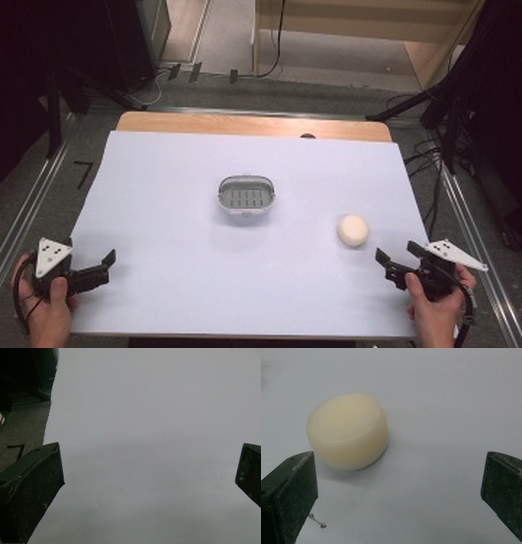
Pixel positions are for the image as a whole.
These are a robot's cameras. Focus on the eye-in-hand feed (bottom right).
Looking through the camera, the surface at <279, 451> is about 19.6 centimeters away.
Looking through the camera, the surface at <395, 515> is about 14.2 centimeters away.
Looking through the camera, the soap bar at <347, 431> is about 15.4 centimeters away.
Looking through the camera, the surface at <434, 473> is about 16.0 centimeters away.
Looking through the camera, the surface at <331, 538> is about 13.6 centimeters away.
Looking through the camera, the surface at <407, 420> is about 20.0 centimeters away.
